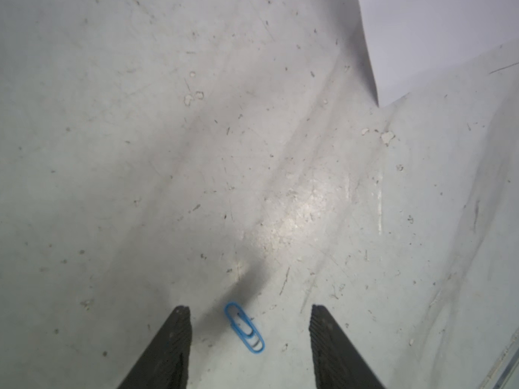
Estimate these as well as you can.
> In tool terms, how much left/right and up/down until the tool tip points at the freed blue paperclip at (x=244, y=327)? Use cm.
left 0.0; down 2.1
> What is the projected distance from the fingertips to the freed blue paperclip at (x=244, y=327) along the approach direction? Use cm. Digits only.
1.0
